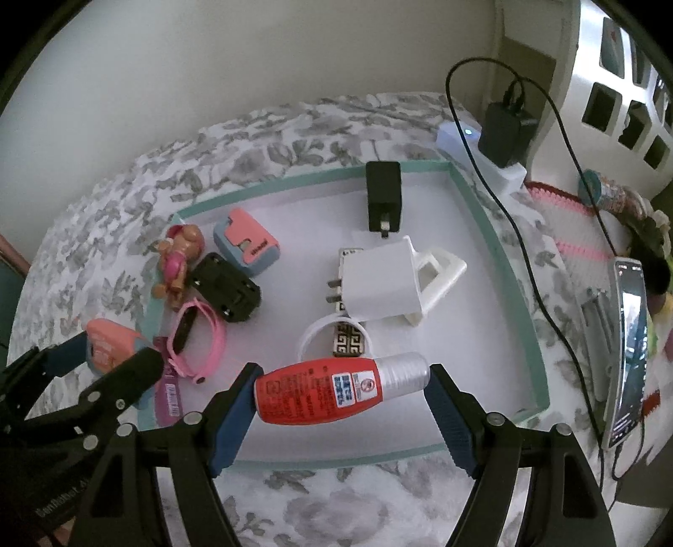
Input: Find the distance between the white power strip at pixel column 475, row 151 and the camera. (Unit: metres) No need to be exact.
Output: Its depth is about 0.22 m.
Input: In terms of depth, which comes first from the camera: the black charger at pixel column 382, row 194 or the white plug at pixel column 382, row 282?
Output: The white plug is nearer the lens.
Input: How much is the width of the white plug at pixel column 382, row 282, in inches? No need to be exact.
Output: 2 in or so.
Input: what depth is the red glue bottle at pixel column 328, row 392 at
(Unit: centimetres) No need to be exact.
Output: Roughly 10 cm.
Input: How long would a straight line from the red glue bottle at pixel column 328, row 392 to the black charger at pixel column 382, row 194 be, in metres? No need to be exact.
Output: Looks like 0.15 m.
